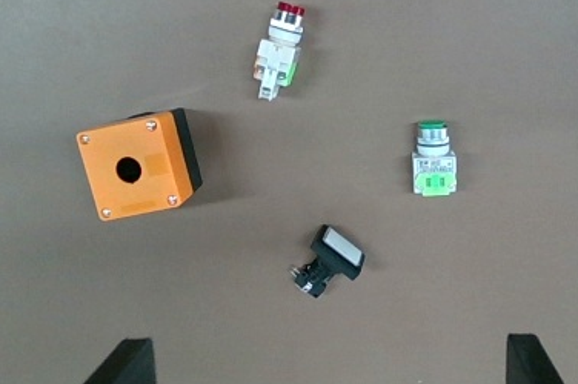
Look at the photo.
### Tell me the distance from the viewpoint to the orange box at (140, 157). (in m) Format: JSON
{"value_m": 0.484}

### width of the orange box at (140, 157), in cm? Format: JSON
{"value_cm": 9.0}

